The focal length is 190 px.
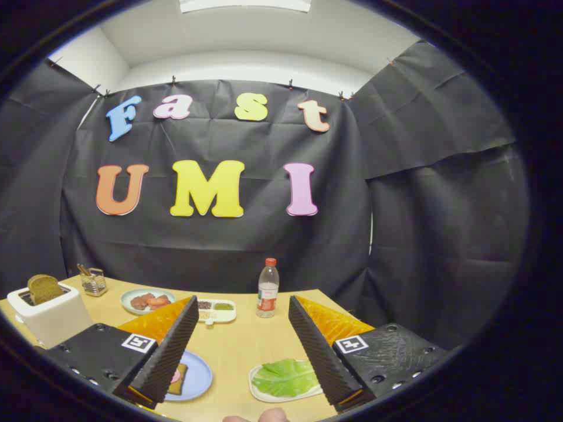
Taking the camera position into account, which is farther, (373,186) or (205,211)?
(373,186)

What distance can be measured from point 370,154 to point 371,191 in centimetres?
25.8

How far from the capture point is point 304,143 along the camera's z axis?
102.2 centimetres

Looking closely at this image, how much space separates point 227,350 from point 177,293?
435 millimetres

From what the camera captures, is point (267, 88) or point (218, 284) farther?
point (267, 88)

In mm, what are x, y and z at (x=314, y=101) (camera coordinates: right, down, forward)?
(261, -852, 1064)

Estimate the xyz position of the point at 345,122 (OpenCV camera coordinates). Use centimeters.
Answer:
(45.1, -66.9, 108.2)

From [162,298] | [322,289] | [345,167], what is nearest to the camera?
[162,298]

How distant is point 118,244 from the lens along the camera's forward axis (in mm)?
647

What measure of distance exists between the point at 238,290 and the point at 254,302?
0.22 meters

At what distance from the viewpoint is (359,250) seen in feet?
3.27

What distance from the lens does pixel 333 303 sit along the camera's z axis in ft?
2.04

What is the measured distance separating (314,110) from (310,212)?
762 mm

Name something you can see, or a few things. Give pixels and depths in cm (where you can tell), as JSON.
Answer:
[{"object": "clear plastic bottle", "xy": [268, 288]}, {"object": "metal holder", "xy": [93, 281]}, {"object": "pale wooden table", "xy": [229, 351], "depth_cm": 29.8}]

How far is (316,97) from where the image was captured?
42.12 inches

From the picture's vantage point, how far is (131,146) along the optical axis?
2.333 feet

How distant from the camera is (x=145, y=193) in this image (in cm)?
73.6

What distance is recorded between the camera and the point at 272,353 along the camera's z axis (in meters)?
0.31
